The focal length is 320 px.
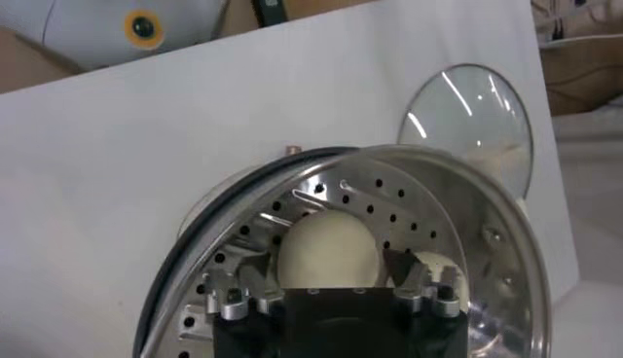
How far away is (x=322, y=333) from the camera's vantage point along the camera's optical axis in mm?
134

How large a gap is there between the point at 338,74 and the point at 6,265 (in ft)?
1.303

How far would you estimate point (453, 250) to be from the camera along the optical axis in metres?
0.304

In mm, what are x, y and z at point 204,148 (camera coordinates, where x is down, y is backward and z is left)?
(-40, -351, 120)

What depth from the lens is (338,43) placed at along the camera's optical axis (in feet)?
1.342

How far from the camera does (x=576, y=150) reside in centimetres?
123.3

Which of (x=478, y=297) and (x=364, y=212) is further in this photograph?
(x=478, y=297)

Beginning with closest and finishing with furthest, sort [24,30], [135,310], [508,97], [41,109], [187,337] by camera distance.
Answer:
1. [187,337]
2. [41,109]
3. [135,310]
4. [508,97]
5. [24,30]

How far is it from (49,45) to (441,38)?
2.729ft

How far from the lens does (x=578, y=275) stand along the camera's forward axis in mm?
642

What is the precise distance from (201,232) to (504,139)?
1.695ft

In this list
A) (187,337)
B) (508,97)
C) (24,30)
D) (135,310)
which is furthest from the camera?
(24,30)

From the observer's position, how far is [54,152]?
0.298 m

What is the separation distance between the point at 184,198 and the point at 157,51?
615 millimetres

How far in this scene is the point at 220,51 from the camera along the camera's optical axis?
1.159 ft

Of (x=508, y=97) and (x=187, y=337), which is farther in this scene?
(x=508, y=97)

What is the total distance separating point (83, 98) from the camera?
305 mm

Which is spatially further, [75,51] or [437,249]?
[75,51]

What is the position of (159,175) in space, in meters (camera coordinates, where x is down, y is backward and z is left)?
(-0.010, -0.335, 0.162)

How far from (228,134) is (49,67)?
2.574 ft

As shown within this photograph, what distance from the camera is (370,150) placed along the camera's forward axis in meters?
0.178

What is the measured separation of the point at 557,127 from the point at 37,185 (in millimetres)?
1435

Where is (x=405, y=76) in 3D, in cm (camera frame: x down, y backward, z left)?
(-15.3, -45.2, -12.9)
